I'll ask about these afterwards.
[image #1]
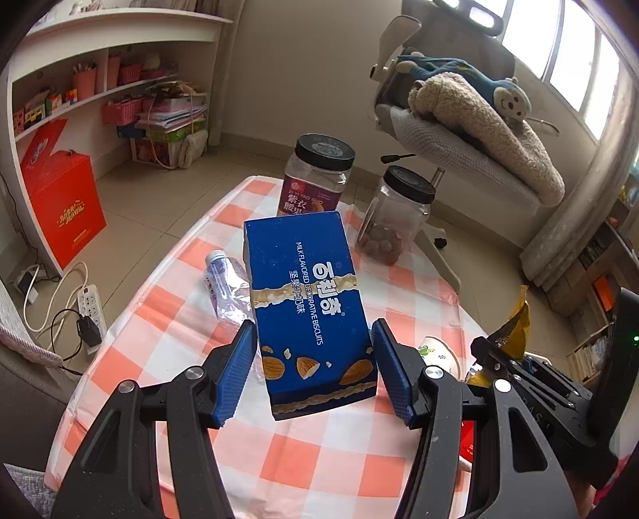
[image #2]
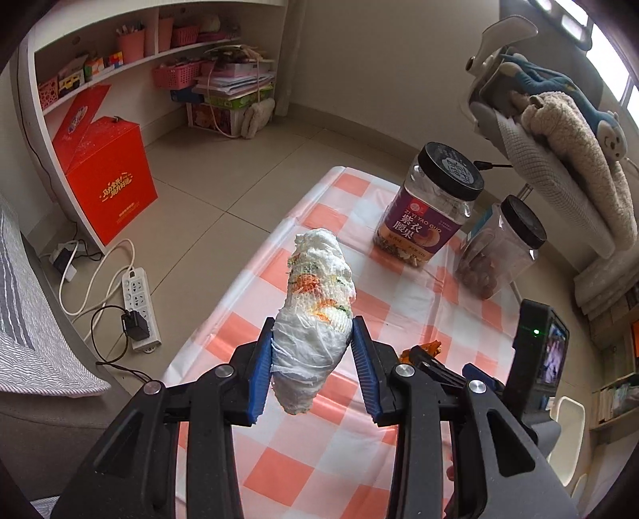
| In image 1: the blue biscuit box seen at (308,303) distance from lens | 11.6 cm |
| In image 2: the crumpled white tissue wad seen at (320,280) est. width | 3.5 cm |
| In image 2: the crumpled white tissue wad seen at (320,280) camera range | 12.0 cm |
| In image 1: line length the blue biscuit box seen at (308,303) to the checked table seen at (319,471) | 21.9 cm |
